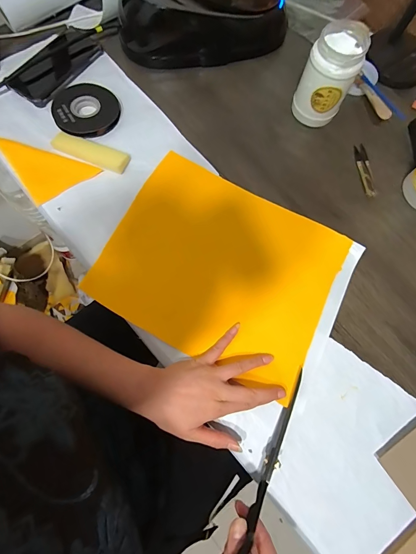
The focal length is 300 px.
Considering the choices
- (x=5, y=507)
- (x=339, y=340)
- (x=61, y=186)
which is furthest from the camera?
(x=61, y=186)

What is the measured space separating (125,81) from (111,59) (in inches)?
2.71

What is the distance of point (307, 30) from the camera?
0.58m

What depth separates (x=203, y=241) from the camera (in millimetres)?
456

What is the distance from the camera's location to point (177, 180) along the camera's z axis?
1.527 ft

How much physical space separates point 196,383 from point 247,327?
0.11 m

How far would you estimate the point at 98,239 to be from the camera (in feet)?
1.49

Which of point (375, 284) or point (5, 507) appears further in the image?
point (375, 284)

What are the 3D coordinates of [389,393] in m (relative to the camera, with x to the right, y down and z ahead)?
(0.244, 0.158, 0.403)

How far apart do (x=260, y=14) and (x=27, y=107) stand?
1.398ft

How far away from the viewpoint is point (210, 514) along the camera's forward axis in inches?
17.99

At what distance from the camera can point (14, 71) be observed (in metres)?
0.51

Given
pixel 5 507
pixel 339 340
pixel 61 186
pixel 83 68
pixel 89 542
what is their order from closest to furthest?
pixel 5 507 < pixel 89 542 < pixel 339 340 < pixel 61 186 < pixel 83 68

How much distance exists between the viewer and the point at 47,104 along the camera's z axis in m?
0.51

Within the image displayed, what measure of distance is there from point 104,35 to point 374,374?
72.7cm

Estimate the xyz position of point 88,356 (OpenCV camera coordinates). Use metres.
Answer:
(-0.145, 0.097, 0.361)

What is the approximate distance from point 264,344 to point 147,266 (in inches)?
8.09

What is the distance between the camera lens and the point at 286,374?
405 mm

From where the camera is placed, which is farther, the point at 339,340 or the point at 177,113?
the point at 177,113

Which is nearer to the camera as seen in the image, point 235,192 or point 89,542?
point 89,542

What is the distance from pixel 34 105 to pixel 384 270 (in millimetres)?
629

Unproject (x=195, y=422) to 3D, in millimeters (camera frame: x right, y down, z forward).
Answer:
(-15, 174, 357)

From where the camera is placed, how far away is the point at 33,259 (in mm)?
1113
